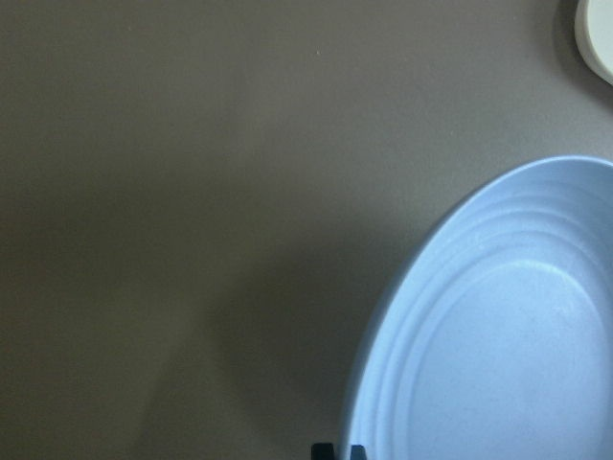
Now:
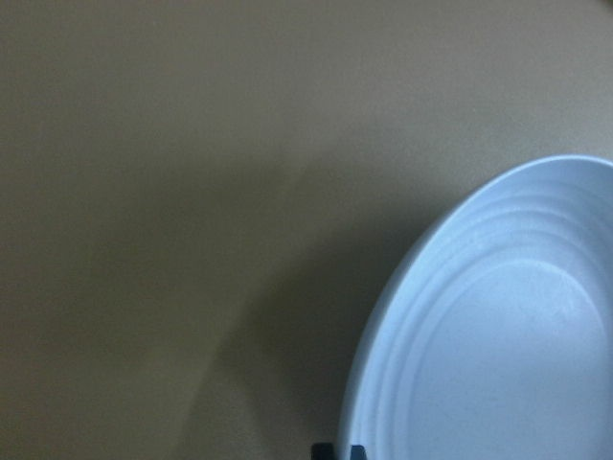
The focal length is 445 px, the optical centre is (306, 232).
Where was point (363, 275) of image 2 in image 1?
hidden
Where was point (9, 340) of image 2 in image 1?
out of view
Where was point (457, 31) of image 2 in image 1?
[485, 168]
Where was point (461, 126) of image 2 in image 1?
hidden
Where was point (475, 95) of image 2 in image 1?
hidden
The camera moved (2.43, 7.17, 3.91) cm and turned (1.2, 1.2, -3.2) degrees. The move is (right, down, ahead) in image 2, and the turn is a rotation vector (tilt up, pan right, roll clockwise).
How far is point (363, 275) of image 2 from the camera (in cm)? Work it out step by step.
Match in image 1: hidden, so can't triangulate
Depth ~ 20.0 cm
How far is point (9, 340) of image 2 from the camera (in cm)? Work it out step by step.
Match in image 1: out of view, so can't triangulate
Depth ~ 15.4 cm
